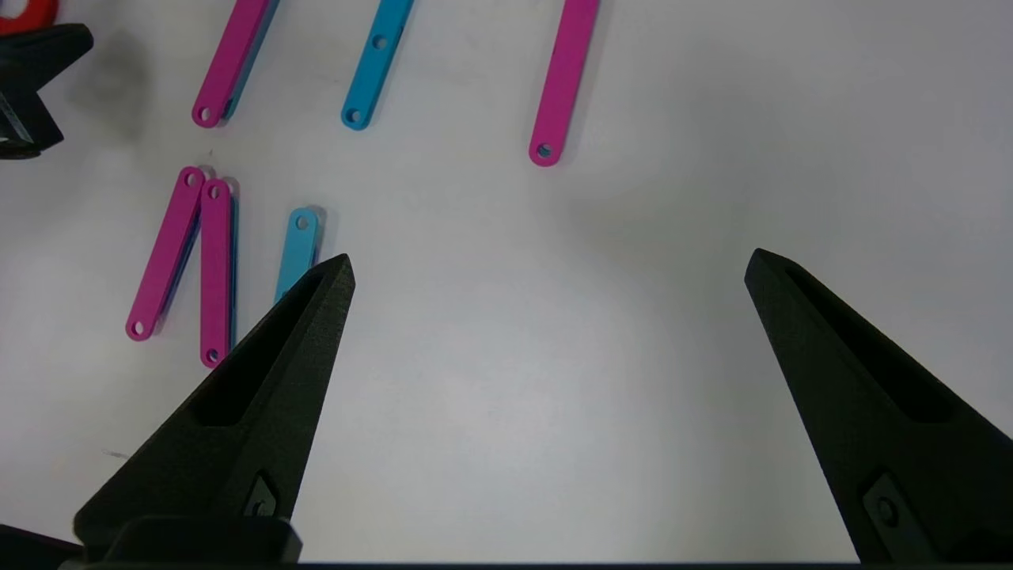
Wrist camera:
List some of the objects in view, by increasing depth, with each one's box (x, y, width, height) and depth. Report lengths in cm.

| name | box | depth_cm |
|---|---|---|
| magenta plastic strip | [529, 0, 70, 166] | 30.9 |
| blue plastic strip | [341, 0, 72, 131] | 33.4 |
| blue plastic strip | [275, 207, 46, 96] | 33.9 |
| magenta plastic strip | [192, 0, 80, 128] | 34.3 |
| magenta plastic strip | [200, 178, 33, 190] | 34.9 |
| magenta plastic strip | [126, 166, 80, 175] | 35.6 |

